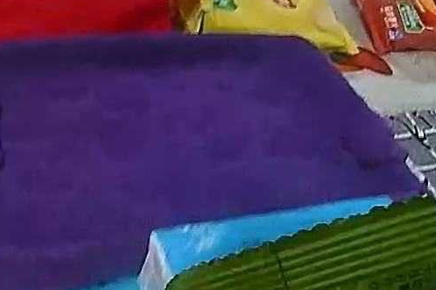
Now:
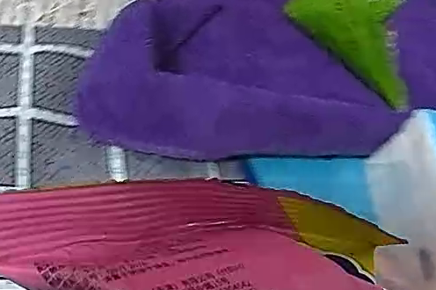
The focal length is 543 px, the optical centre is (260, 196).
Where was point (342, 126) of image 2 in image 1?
[103, 258]
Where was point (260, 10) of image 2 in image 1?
[38, 156]
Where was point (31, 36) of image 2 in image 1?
out of view
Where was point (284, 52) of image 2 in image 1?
[59, 192]
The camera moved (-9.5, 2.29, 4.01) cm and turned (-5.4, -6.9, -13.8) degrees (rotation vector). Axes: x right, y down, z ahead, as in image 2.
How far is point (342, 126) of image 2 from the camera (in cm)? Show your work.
Same point in image 1: (103, 258)
Lens distortion: too large to triangulate
Depth ≈ 25.1 cm
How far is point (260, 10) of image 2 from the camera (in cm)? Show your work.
Same point in image 1: (38, 156)
Lens distortion: too large to triangulate
Depth ≈ 32.0 cm
